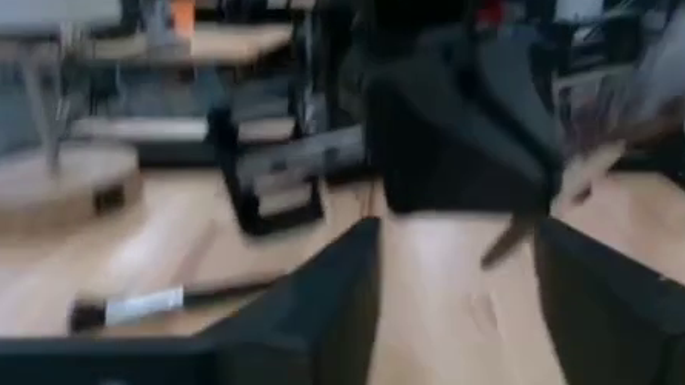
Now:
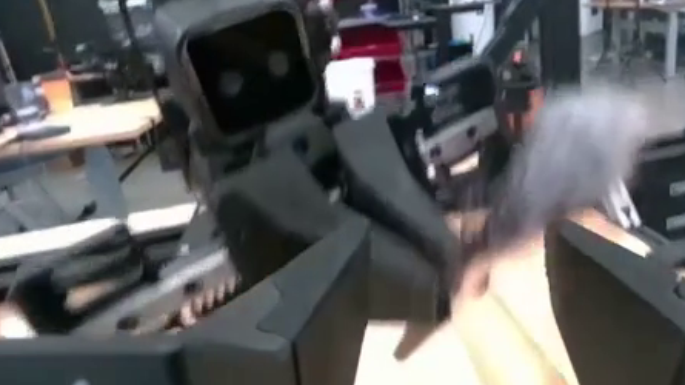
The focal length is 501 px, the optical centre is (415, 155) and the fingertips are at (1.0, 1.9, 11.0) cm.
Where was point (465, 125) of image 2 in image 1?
[602, 74]
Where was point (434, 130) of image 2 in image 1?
[570, 72]
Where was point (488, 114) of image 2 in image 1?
[627, 69]
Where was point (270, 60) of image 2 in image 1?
out of view
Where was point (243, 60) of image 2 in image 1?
out of view
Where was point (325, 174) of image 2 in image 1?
[465, 87]
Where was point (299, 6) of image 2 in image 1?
out of view
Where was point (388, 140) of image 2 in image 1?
[525, 67]
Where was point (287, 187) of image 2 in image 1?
[430, 84]
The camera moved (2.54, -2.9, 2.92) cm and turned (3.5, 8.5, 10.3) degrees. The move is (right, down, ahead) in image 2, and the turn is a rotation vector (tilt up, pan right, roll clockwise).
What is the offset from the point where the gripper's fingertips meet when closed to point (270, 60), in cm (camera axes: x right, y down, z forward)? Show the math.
Match in image 1: out of view, so can't triangulate
Depth ≈ 18.9 cm
Right of the camera = (x − centre x) × depth / focal length = (270 − 415) × 18.9 / 501 = -5.5 cm
Down from the camera = (y − centre y) × depth / focal length = (60 − 155) × 18.9 / 501 = -3.6 cm
From the fingertips = (right, down, depth) − fingertips = (-5.5, -3.6, 18.9) − (1.0, 1.9, 11.0) = (-6.5, -5.5, 7.9) cm
Would the fingertips close on that exact spot? no
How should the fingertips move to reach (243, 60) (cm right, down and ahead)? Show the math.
Match in image 1: out of view, so can't triangulate
Depth ≈ 18.3 cm
Right of the camera = (x − centre x) × depth / focal length = (243 − 415) × 18.3 / 501 = -6.3 cm
Down from the camera = (y − centre y) × depth / focal length = (60 − 155) × 18.3 / 501 = -3.5 cm
From the fingertips = (right, down, depth) − fingertips = (-6.3, -3.5, 18.3) − (1.0, 1.9, 11.0) = (-7.3, -5.4, 7.3) cm
Would the fingertips close on that exact spot? no
